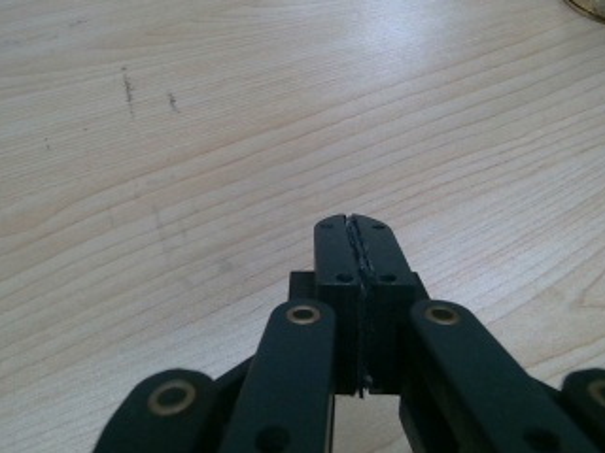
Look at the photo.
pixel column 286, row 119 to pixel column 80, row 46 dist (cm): 13.9
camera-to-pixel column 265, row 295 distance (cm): 15.7
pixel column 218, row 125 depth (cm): 20.4
